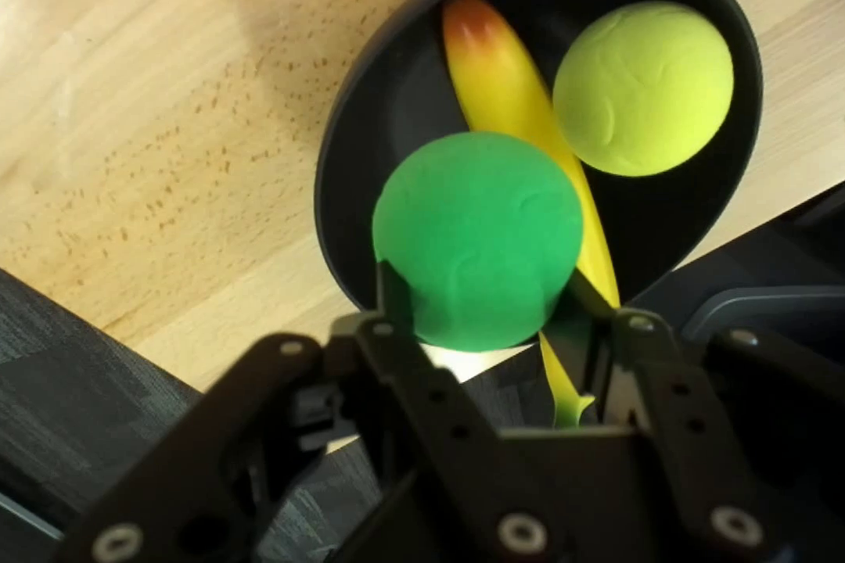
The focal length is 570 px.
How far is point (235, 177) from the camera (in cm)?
26.4
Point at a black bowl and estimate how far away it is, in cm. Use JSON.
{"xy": [395, 112], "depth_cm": 24.4}
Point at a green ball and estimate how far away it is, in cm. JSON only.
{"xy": [478, 208], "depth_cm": 14.5}
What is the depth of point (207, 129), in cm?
25.0
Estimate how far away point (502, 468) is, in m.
0.078
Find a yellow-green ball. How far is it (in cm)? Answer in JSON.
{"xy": [645, 75], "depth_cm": 17.4}
